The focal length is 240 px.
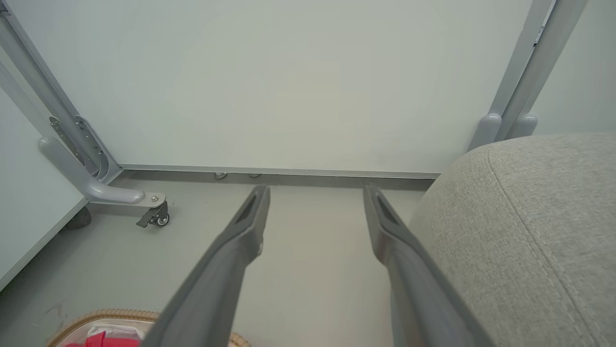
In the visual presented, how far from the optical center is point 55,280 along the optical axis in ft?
1.636

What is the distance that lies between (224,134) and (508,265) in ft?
1.813

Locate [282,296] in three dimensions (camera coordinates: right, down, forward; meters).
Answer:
(-0.048, 0.234, 0.445)

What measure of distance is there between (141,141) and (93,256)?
299mm

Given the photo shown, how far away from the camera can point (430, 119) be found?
0.478m

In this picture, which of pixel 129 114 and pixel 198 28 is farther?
pixel 129 114

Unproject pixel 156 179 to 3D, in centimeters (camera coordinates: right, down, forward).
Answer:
(-48.2, 2.1, 74.3)

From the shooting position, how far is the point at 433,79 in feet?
1.406

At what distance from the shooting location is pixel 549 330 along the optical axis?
12.1 cm

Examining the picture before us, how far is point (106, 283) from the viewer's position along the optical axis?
1.601 feet

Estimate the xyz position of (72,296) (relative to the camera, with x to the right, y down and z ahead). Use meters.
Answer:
(-0.494, 0.260, 0.469)

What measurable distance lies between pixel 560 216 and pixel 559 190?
0.078ft

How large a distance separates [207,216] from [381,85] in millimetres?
515

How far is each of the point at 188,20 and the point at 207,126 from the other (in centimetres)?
21.8

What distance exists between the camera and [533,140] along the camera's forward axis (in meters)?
0.221

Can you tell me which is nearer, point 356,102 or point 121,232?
point 356,102

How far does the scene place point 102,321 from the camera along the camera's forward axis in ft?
0.979

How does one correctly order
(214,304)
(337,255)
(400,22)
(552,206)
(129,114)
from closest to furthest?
(214,304) < (552,206) < (400,22) < (337,255) < (129,114)

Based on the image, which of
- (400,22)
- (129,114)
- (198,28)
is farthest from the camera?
(129,114)

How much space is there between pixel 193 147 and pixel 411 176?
552 mm

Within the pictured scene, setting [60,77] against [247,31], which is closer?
[247,31]

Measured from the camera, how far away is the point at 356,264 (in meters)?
0.482

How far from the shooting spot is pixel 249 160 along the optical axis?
0.609 m
